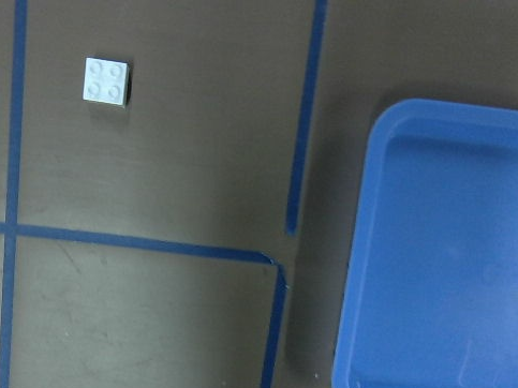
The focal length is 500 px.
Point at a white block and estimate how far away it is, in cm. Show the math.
Position in the image: (106, 77)
Edge pixels: (103, 102), (108, 61)
Size in the image = sqrt((108 - 103)^2 + (102 - 61)^2) = 41 px
Real size ≈ 3.3 cm
Depth = focal length * real size / size in the image = 500 * 3.3 / 41 = 40.2 cm
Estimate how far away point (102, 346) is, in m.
0.454
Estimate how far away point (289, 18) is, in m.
0.402
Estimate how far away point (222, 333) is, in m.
0.452
